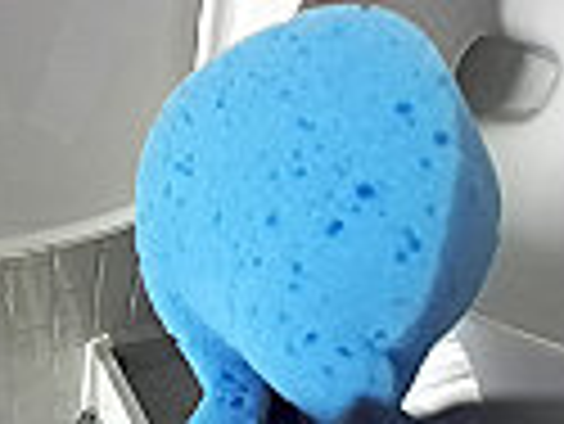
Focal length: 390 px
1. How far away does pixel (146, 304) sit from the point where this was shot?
Around 89.0 centimeters.
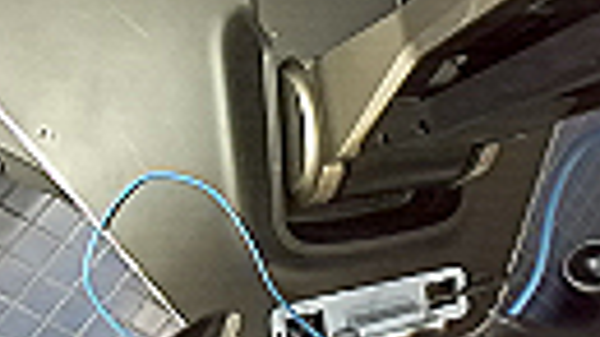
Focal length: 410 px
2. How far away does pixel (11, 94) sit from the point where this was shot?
Around 30.2 centimeters.
